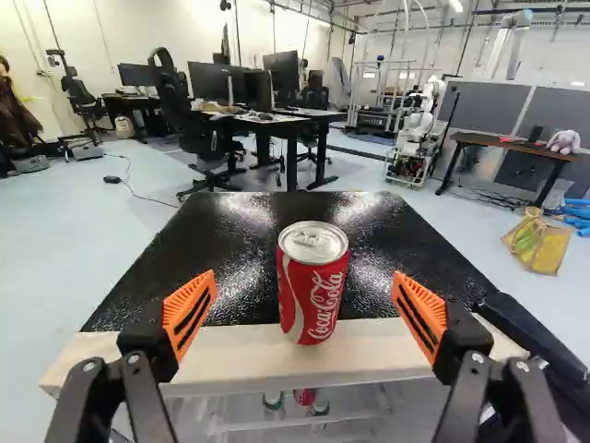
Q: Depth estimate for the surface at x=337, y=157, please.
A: 3.898 meters
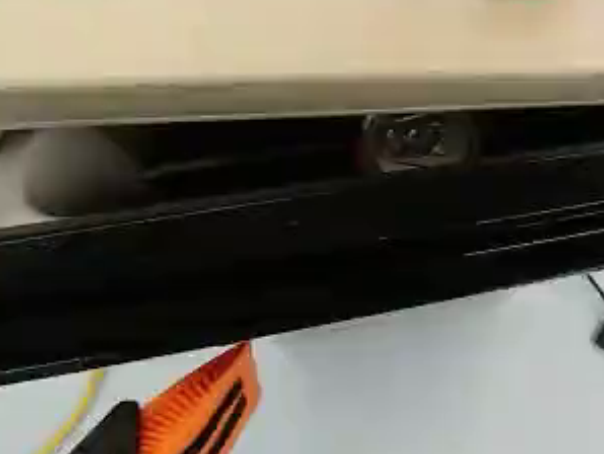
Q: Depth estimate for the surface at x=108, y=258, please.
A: 0.152 meters
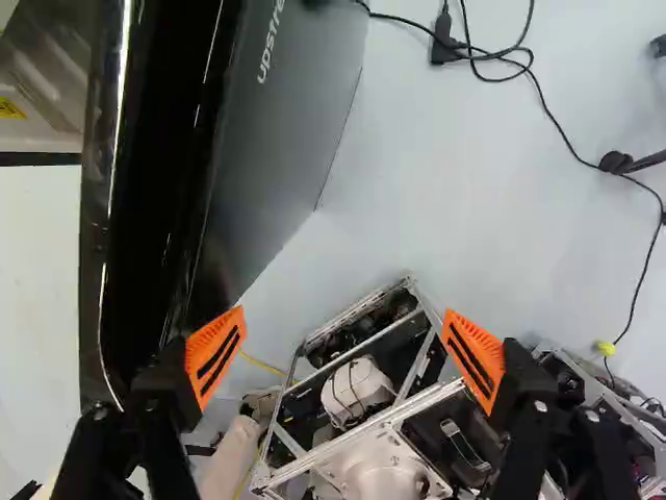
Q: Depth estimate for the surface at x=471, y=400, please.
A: 0.491 meters
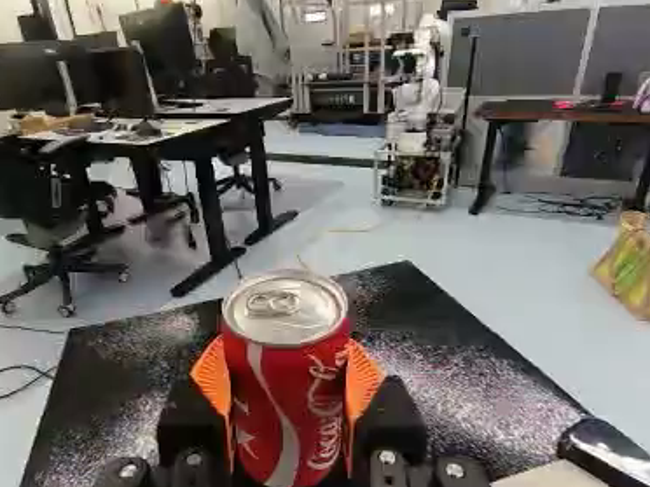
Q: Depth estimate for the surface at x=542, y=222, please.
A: 2.819 meters
